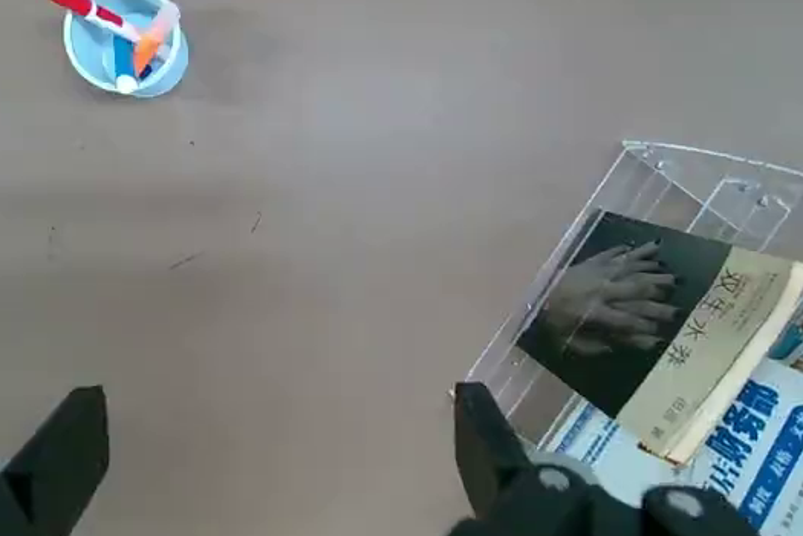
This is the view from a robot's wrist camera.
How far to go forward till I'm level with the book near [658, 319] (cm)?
30.6
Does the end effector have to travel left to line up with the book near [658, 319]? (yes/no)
no
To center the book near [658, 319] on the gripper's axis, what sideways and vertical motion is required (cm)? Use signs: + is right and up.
(27.8, -9.2)
